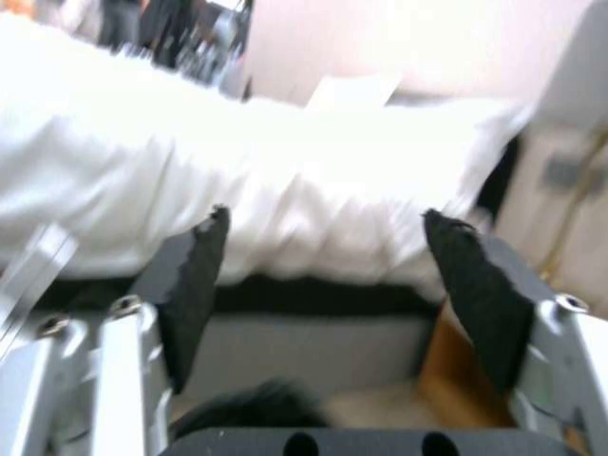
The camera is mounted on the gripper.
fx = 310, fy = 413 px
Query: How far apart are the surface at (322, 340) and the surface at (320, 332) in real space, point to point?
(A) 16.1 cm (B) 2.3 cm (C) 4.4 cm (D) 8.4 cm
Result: B
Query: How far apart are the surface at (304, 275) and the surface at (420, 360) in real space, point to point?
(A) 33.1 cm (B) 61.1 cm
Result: B
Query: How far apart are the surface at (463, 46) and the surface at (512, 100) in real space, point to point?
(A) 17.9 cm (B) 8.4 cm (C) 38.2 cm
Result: C
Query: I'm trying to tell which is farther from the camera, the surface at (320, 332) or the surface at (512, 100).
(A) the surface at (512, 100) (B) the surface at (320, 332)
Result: A
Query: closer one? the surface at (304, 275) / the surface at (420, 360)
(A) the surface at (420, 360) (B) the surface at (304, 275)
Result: B
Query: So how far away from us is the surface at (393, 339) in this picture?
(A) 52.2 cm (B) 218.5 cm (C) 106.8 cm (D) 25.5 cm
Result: C
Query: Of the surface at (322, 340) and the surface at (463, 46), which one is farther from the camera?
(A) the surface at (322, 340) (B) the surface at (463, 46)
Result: B
